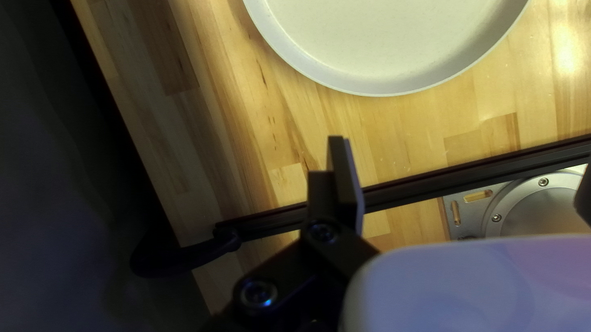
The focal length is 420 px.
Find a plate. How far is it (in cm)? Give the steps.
Position in the image: (383, 7)
Edge pixels: (249, 13), (521, 13)
Apparent span = 521 - 249 = 272 px
True span: about 22.4 cm
Depth = focal length * true span / apparent span = 420 * 22.4 / 272 = 34.6 cm
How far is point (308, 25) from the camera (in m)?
0.367
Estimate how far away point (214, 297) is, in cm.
48.4
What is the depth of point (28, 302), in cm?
36.4
